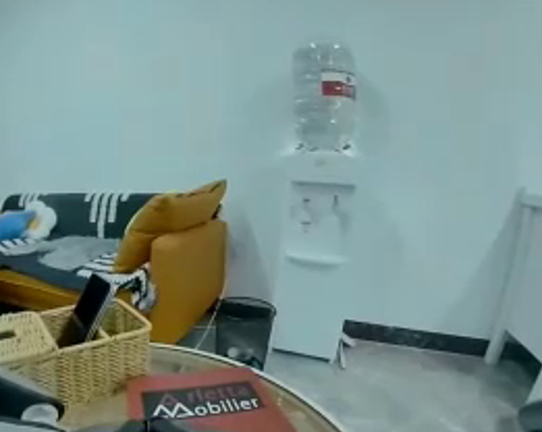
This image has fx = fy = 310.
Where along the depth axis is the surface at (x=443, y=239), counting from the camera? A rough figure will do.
Around 4 feet.
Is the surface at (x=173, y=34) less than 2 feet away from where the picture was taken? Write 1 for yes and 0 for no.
0
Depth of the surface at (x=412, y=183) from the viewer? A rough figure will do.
Around 4 feet.
